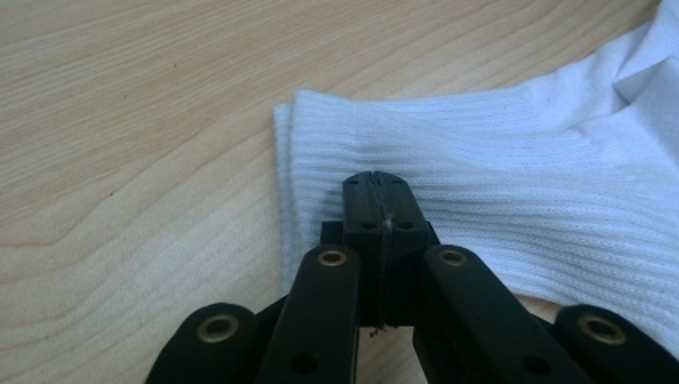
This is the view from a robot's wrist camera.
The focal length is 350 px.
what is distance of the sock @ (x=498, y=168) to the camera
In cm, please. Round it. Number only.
10

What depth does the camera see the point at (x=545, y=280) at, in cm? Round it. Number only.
10

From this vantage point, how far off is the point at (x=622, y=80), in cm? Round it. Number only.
13

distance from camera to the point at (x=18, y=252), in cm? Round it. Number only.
11

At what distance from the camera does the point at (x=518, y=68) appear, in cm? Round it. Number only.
14

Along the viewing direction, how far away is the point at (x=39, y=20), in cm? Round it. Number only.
16

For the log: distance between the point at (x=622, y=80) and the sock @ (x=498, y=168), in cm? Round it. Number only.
7

